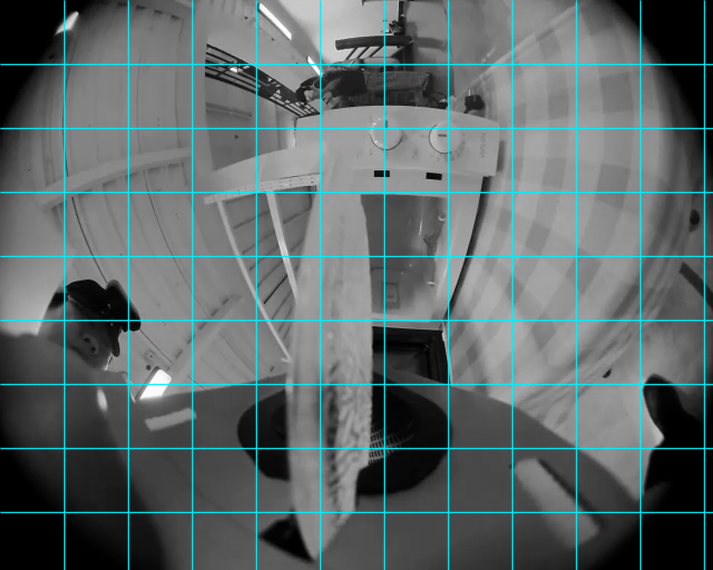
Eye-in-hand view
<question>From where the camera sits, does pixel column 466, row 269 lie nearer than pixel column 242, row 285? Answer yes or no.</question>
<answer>yes</answer>
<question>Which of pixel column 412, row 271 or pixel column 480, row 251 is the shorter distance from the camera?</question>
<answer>pixel column 480, row 251</answer>
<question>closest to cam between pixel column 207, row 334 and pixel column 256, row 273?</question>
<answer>pixel column 256, row 273</answer>
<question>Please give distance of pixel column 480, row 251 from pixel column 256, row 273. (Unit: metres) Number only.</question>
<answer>1.48</answer>
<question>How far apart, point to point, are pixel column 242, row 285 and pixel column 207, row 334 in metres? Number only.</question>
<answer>0.84</answer>
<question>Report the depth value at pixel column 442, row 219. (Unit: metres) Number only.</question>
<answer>0.32</answer>
